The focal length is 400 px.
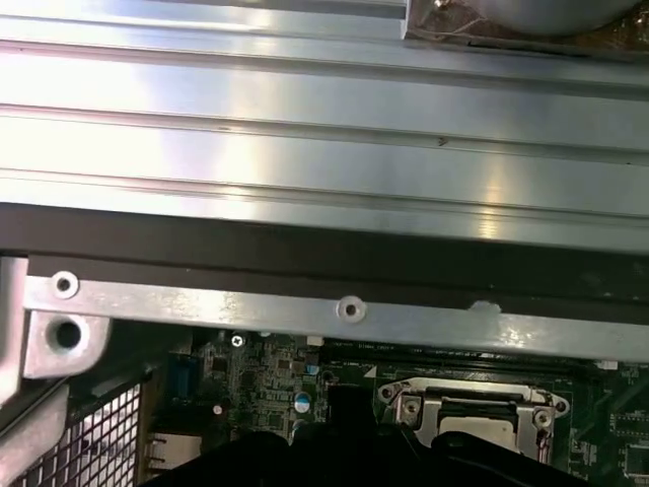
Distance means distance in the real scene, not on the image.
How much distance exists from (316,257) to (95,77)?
246 millimetres

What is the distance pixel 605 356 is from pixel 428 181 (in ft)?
0.612

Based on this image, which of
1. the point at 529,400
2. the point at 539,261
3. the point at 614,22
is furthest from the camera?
the point at 614,22

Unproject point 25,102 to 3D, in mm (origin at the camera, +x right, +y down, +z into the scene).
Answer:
(-182, -89, 244)

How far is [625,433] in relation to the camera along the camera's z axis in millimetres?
214

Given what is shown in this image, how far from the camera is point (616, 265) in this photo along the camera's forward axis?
6.8 cm

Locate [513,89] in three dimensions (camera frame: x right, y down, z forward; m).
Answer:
(0.117, -0.097, 0.245)

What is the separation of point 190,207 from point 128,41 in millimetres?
109

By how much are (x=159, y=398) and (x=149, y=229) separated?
0.517 ft

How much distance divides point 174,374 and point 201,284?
0.522 feet

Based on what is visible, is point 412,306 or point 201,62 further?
point 201,62

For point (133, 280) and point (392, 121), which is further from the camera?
point (392, 121)

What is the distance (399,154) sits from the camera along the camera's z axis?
0.245 m

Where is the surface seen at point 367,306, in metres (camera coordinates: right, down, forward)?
(0.008, 0.010, 0.069)

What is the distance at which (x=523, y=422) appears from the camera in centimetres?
20.8

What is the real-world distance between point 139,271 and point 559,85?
270 millimetres

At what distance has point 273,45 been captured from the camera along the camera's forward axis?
24.5cm

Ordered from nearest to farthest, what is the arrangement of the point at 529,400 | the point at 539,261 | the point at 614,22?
the point at 539,261 → the point at 529,400 → the point at 614,22

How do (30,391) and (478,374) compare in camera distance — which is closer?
(30,391)

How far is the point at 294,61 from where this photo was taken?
0.803ft

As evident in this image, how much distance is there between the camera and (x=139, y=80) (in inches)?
9.58

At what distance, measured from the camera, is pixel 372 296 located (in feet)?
0.227

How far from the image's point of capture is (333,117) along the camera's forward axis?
244 millimetres
